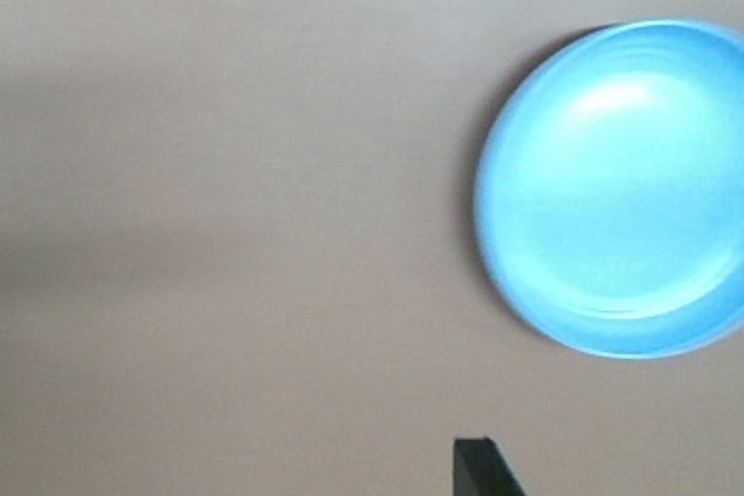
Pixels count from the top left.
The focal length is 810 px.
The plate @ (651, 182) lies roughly 15 in from the fingertips.
